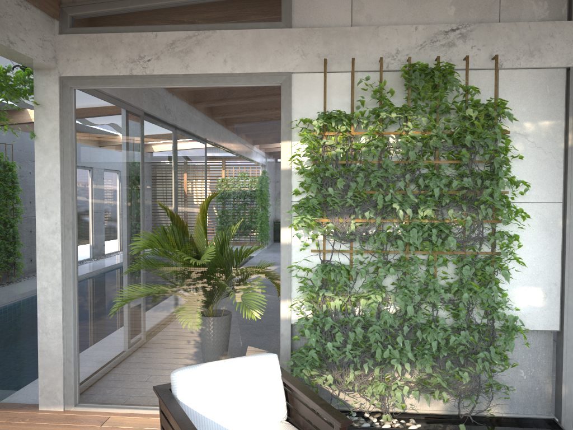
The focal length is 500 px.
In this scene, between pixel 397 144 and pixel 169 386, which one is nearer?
pixel 169 386

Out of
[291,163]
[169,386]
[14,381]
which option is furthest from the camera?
[14,381]

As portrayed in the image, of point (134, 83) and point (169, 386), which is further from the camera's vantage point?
point (134, 83)

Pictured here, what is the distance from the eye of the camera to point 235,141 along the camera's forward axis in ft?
12.5

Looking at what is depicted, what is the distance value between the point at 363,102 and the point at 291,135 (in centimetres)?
58

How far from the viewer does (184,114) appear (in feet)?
12.6

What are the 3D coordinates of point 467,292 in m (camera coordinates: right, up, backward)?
(1.27, -0.54, -3.48)

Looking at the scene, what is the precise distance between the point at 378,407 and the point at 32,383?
10.6ft

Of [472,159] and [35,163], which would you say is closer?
[472,159]

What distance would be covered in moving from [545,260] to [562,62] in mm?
1416

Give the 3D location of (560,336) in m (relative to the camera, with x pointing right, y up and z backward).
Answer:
(2.03, -0.89, -3.66)

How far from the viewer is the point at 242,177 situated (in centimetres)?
383

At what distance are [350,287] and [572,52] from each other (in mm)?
2304

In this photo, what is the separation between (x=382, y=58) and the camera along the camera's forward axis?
3548 mm

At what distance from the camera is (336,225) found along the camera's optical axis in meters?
3.61

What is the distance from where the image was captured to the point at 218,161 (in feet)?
12.6

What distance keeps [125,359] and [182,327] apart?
55 centimetres

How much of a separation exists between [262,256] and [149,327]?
107 cm

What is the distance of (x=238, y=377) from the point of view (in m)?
2.87

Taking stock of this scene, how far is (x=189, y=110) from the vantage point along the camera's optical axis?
3.84 meters

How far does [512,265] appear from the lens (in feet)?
12.0

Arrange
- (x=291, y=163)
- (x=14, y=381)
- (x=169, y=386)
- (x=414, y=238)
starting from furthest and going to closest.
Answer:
1. (x=14, y=381)
2. (x=291, y=163)
3. (x=414, y=238)
4. (x=169, y=386)

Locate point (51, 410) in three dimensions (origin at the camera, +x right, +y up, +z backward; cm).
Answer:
(-189, -157, -398)
